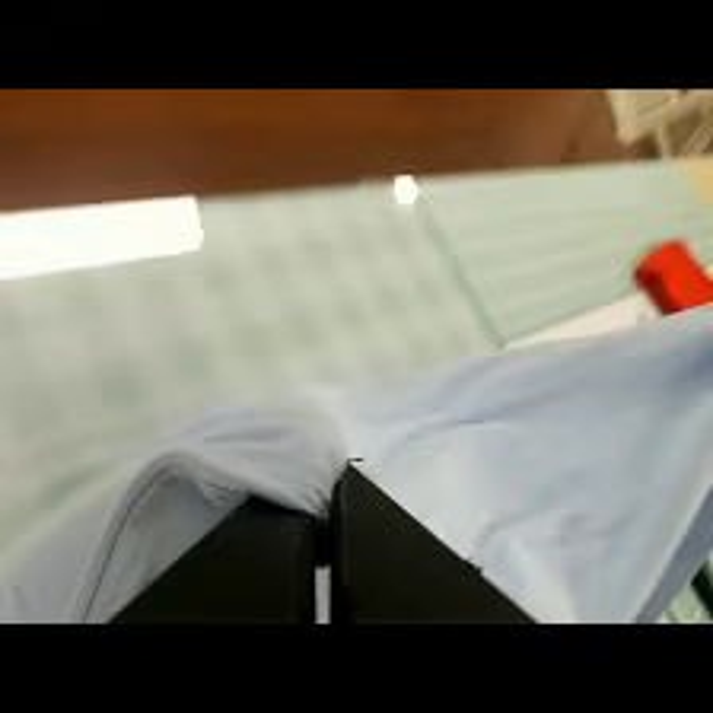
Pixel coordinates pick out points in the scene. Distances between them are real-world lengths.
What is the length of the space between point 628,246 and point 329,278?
77.4cm

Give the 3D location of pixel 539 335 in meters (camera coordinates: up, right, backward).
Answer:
(0.047, 0.291, -1.075)

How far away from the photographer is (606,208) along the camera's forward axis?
1442 millimetres

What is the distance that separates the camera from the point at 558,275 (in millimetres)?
1206

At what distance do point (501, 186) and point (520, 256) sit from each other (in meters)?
0.144

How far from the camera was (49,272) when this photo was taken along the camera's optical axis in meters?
0.671

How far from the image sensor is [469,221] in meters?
1.130

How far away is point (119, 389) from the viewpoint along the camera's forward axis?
2.169 ft

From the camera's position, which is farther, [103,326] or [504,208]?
[504,208]

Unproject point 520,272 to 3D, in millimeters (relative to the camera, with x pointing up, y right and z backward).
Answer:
(145, 280, -1141)

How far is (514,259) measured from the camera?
1.150 meters

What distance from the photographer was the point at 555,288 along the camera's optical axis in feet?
3.863

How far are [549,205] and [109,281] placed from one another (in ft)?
2.814

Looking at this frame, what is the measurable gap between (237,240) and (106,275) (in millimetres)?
170

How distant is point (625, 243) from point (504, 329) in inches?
20.34

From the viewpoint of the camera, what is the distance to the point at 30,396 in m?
0.610

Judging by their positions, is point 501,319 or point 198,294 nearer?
point 198,294

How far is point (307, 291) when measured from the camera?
85.7 centimetres

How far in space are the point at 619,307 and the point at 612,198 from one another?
0.345m

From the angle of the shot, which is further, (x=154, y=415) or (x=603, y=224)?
(x=603, y=224)

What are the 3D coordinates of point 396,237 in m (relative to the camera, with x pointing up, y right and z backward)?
(0.173, 0.084, -1.005)
